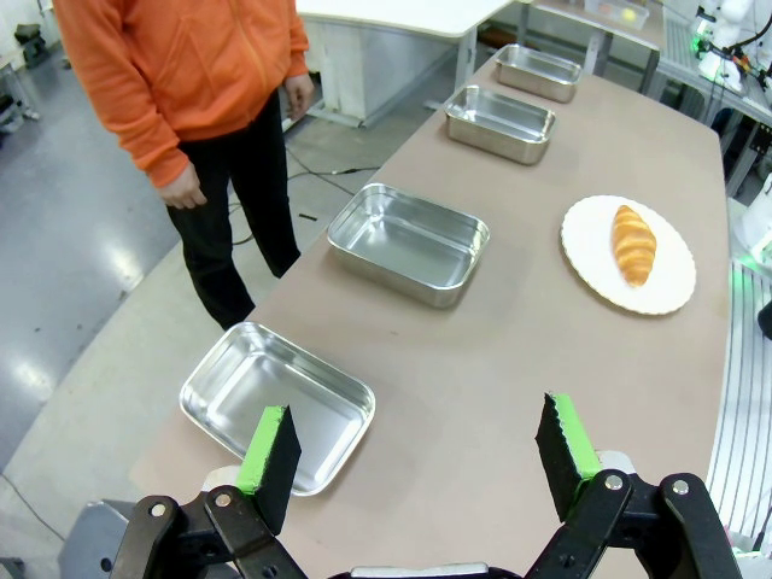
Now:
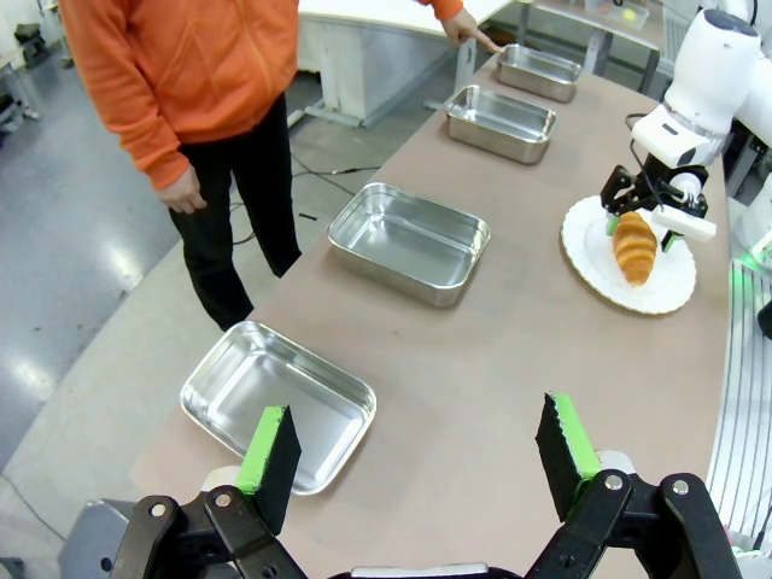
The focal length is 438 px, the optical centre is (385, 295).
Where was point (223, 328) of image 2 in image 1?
[224, 328]
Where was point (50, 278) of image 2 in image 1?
[50, 278]
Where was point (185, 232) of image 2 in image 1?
[184, 232]
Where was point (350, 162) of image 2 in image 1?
[350, 162]
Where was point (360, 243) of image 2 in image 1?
[359, 243]
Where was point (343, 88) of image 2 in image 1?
[343, 89]
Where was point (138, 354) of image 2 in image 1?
[138, 354]
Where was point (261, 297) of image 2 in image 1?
[261, 297]
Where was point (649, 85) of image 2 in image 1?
[649, 85]
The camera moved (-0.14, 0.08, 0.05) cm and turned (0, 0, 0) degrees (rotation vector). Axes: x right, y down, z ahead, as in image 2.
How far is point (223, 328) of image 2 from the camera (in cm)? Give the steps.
Same point in image 1: (224, 328)
Lens distortion: too large to triangulate
Depth by eye ≈ 143.7 cm
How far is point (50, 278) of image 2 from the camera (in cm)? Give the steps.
Same point in image 1: (50, 278)
Lens distortion: too large to triangulate
Depth by eye ≈ 169.9 cm
